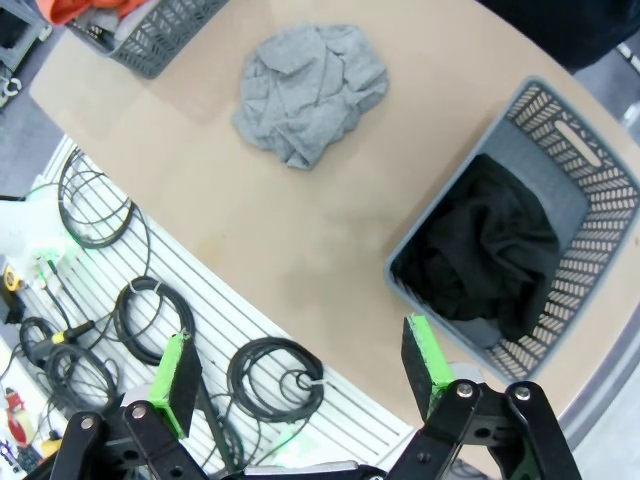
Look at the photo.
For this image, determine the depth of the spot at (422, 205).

47.3 centimetres

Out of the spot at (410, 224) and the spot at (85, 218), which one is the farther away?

The spot at (85, 218)

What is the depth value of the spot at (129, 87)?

51.9 centimetres

